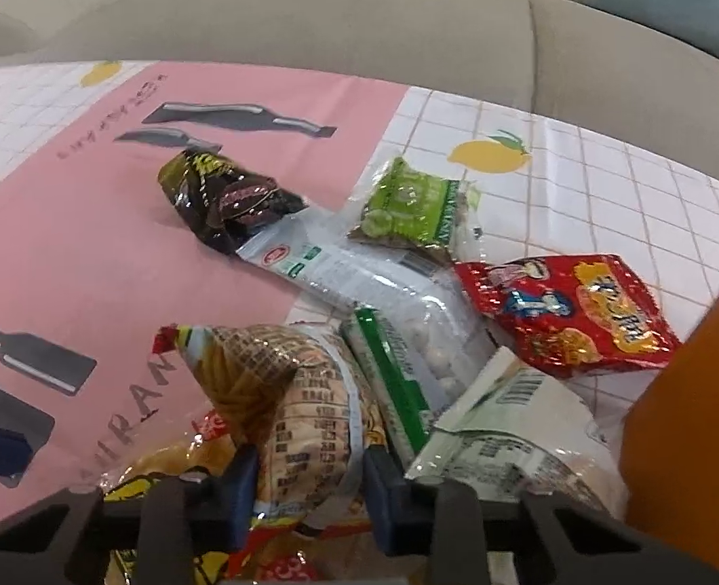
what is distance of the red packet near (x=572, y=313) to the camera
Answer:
approx. 24.0 cm
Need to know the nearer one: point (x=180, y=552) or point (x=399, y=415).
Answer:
point (x=180, y=552)
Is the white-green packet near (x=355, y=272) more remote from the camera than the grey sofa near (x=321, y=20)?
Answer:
no
